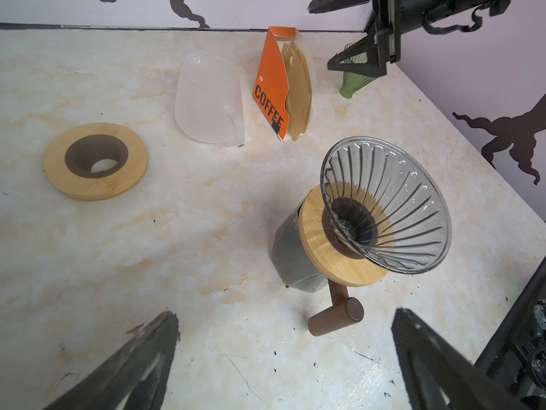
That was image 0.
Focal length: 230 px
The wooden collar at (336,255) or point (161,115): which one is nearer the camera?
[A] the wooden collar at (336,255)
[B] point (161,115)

A

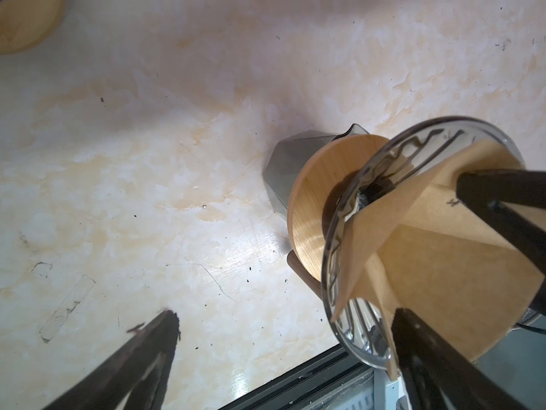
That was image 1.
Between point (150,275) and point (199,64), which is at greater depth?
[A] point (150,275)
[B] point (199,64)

A

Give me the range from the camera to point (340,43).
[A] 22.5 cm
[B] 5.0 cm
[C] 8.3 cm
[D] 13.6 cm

A

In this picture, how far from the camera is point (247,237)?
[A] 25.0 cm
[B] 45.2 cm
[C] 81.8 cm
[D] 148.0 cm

A

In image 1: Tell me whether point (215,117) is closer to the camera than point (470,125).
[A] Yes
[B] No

B

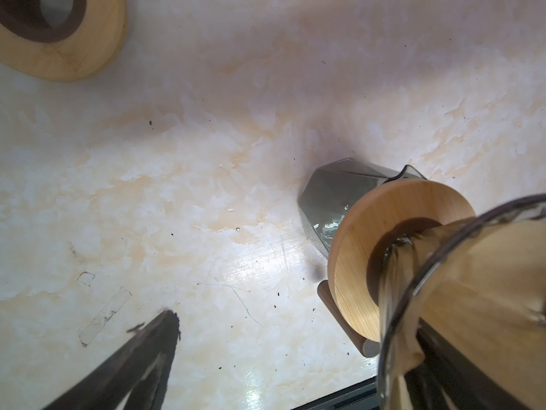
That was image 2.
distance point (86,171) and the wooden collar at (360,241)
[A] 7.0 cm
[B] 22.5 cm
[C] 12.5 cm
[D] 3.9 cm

B

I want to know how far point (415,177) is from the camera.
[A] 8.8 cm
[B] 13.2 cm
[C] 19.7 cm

B

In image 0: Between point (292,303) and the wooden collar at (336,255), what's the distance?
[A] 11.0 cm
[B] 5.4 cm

A

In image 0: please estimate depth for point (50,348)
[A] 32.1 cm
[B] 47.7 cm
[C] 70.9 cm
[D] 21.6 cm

D

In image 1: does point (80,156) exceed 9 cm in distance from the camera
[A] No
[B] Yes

B

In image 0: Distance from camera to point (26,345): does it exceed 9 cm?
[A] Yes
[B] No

A

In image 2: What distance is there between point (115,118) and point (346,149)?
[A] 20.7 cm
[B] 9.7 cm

A

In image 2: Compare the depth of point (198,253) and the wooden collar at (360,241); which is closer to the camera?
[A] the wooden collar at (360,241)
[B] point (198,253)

A

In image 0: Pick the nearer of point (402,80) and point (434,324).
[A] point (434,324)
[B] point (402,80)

A

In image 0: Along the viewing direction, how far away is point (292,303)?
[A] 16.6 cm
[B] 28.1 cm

B

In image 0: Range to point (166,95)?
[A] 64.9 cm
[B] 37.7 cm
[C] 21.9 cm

B

